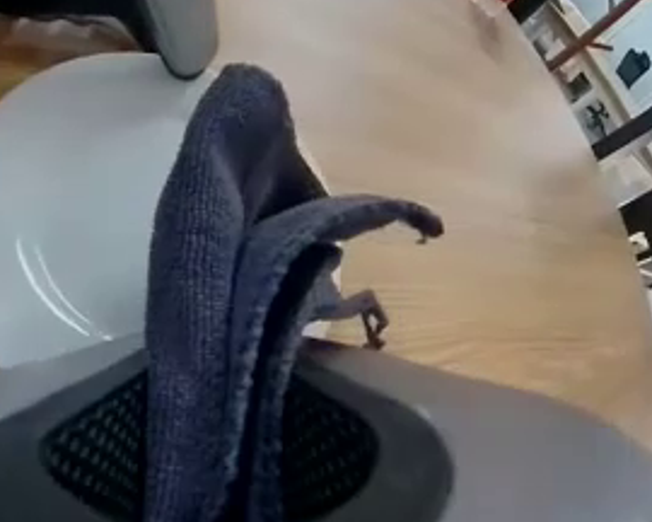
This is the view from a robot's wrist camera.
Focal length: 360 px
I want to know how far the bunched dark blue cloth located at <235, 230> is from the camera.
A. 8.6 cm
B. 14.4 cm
A. 8.6 cm
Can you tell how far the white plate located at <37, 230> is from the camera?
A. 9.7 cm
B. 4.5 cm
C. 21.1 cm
A. 9.7 cm
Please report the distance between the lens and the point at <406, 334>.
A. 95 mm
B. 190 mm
B. 190 mm
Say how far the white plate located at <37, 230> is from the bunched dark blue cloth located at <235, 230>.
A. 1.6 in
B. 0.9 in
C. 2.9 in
C. 2.9 in
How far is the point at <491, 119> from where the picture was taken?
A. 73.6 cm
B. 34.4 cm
B. 34.4 cm
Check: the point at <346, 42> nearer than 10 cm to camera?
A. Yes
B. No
B. No
